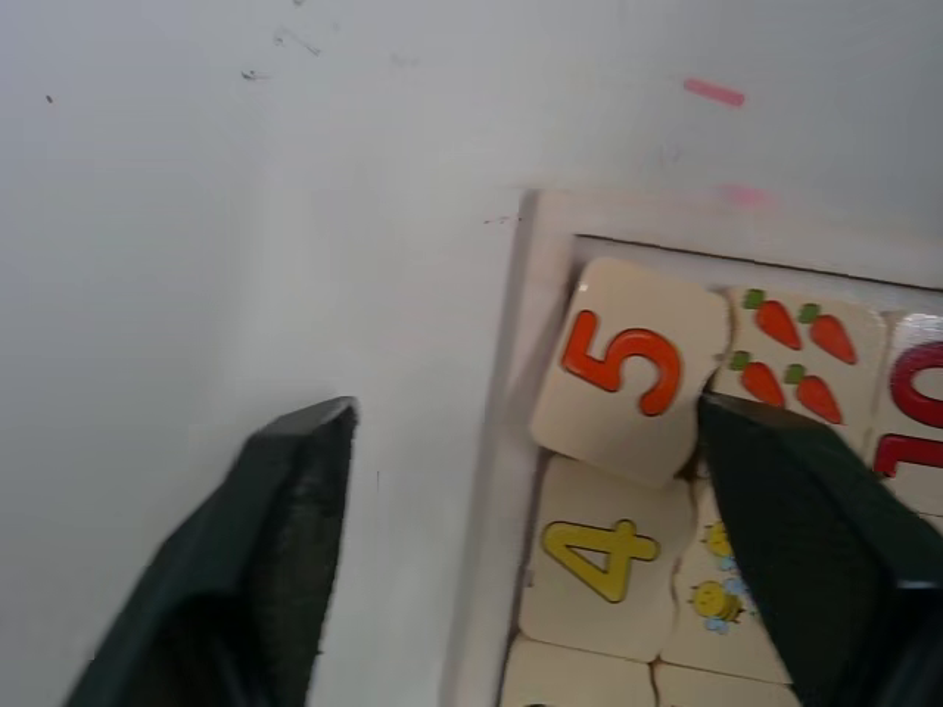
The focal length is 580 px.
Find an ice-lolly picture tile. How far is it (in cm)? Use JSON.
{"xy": [646, 335], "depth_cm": 10.9}
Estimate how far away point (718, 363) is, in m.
0.109
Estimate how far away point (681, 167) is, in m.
0.110
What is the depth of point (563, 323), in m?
0.112
